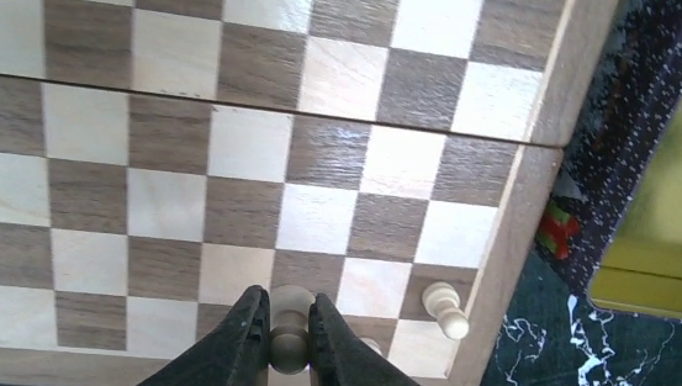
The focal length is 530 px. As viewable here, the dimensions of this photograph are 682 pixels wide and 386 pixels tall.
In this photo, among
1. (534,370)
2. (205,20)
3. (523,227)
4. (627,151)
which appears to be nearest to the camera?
(205,20)

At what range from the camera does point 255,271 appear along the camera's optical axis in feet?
0.744

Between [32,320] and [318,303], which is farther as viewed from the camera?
[32,320]

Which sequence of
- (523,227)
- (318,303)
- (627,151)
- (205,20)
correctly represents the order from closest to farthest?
(318,303)
(205,20)
(627,151)
(523,227)

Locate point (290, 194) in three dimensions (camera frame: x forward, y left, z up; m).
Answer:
(0.216, 0.021, -0.001)

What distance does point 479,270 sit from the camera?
24.3 cm

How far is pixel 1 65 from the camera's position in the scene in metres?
0.182

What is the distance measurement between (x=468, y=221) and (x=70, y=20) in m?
0.172

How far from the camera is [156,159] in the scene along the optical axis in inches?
7.99

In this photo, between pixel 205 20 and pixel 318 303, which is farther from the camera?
pixel 205 20

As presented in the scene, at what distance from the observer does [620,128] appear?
0.216 m

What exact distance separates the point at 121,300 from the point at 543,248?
0.192 m

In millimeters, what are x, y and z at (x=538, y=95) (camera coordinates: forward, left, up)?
(217, -76, 37)

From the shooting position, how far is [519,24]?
8.12 inches

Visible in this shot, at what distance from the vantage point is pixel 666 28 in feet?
0.672

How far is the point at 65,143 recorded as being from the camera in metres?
0.195

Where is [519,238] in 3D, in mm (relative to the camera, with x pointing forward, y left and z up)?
(240, -78, -20)

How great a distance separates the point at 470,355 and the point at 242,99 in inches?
6.44

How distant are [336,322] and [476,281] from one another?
14.7 centimetres

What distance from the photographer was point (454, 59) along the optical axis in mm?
208

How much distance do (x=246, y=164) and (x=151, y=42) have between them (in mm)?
56

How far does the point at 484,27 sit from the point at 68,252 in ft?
0.607
